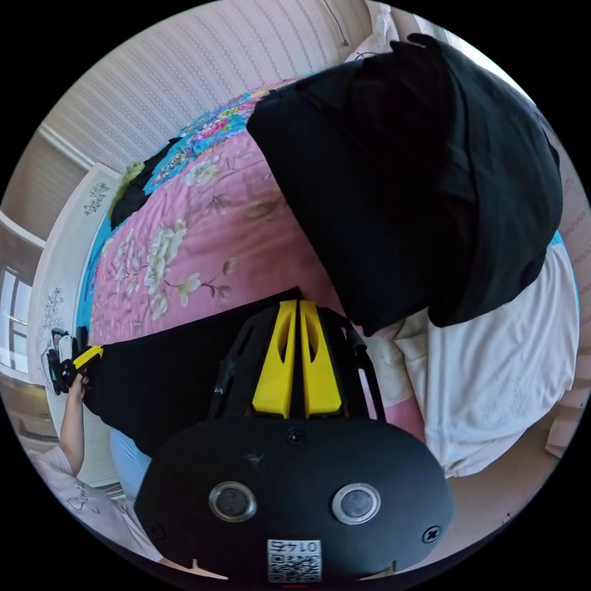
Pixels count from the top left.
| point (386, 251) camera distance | 10.0 cm |
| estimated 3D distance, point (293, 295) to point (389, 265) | 13.7 cm |
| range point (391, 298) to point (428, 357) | 10.7 cm |
